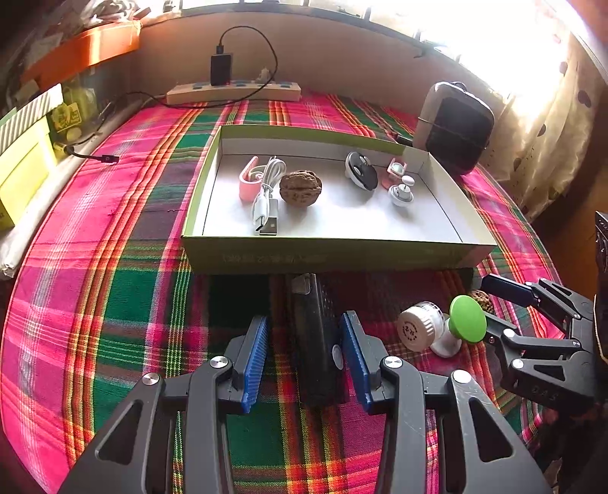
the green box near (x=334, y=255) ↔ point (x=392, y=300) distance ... 5.6 cm.
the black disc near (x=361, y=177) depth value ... 20.1 cm.
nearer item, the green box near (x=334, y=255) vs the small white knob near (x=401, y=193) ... The green box.
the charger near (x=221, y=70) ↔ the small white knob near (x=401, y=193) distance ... 39.5 cm.
